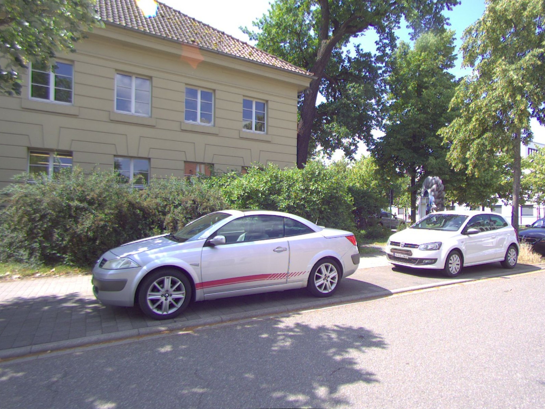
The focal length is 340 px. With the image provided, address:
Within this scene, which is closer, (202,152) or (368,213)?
(202,152)

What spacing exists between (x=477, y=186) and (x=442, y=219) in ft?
37.3

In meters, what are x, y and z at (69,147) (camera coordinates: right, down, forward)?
(-7.22, -1.97, 12.42)

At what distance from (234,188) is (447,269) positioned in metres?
6.35

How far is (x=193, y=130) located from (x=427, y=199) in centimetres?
1191

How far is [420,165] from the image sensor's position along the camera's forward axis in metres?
20.8

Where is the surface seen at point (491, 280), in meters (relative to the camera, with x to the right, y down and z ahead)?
(4.69, 1.56, 6.93)

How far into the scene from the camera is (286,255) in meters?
5.16

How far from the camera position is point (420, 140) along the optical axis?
2023 cm

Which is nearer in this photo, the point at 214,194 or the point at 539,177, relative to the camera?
the point at 214,194

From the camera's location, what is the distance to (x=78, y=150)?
12542 mm

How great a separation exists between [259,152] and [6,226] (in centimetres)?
981

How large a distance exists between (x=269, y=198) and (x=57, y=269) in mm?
5669

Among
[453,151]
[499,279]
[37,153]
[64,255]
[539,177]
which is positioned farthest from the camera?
[539,177]

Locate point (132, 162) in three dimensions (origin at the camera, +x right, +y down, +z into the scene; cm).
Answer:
(-630, -181, 1556)

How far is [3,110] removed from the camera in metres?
11.6

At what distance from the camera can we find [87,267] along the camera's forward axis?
7681mm

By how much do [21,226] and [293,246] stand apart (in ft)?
20.8

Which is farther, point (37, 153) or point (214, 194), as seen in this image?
point (37, 153)

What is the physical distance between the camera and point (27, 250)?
7.77 meters

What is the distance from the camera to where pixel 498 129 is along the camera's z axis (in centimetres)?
1075

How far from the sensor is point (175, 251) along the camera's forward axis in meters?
4.54

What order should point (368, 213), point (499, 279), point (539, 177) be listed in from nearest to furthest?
point (499, 279) → point (368, 213) → point (539, 177)
